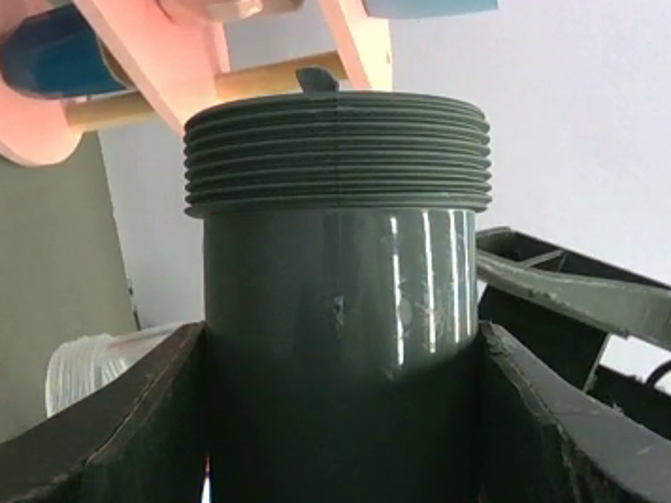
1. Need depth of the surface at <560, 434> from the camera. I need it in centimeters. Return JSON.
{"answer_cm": 9.0}
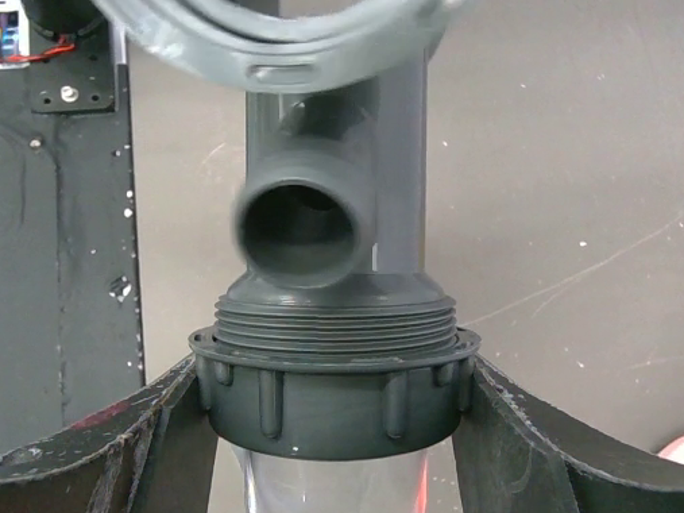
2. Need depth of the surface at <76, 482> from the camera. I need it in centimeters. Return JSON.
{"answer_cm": 6.4}
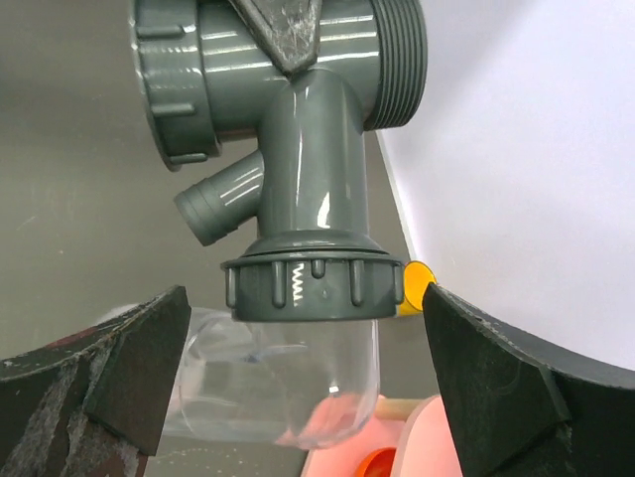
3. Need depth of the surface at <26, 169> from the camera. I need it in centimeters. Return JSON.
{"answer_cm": 47.5}
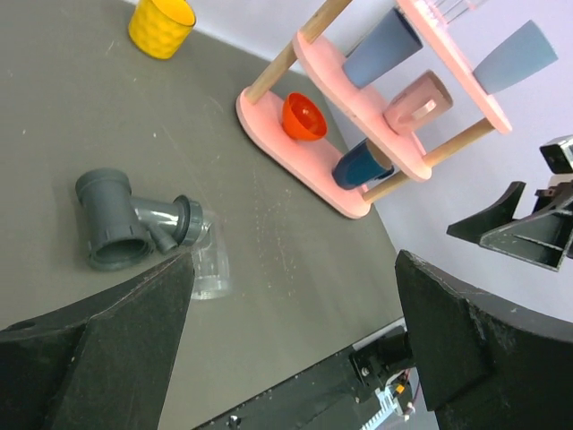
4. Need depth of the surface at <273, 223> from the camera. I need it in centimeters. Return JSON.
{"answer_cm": 63.3}
